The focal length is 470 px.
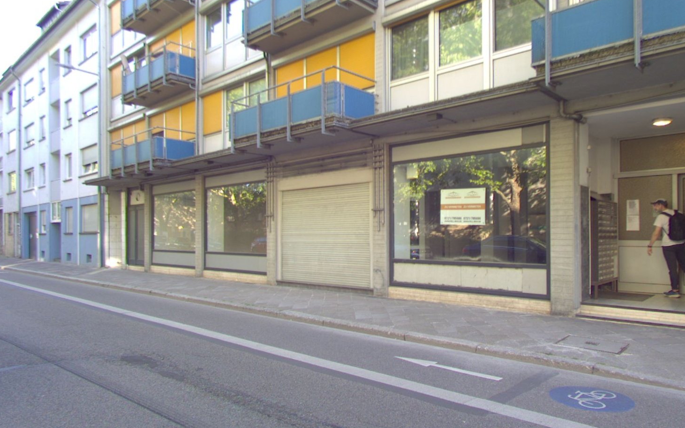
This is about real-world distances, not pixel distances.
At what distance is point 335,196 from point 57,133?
73.9ft

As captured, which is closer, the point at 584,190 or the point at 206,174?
the point at 584,190

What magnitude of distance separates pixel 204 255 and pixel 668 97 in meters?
13.5

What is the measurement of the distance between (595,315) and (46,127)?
3108 centimetres

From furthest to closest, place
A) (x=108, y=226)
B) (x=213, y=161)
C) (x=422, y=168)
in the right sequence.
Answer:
(x=108, y=226) > (x=213, y=161) > (x=422, y=168)

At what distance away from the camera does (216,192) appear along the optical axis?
16374 mm

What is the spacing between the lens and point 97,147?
74.0 feet

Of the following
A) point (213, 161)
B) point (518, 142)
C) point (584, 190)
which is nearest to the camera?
point (584, 190)

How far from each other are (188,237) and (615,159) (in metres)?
16.1

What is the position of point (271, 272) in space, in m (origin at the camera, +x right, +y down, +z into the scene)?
(-1.97, 1.59, 13.15)

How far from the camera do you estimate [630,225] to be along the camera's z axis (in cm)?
913

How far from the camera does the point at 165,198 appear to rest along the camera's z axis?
759 inches

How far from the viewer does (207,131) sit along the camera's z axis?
16.0m

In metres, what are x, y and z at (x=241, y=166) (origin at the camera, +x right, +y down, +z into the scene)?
(-3.03, -1.37, 14.29)

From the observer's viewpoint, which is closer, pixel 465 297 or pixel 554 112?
pixel 554 112

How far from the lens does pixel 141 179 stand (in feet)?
61.0

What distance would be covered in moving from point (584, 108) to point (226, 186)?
35.4 feet

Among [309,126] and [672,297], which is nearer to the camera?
[672,297]

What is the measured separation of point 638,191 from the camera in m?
9.07

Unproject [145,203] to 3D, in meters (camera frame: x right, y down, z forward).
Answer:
(-7.76, -0.40, 18.97)

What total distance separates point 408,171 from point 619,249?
4.61m

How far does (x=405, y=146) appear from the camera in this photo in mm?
10185

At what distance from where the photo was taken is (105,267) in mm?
21689
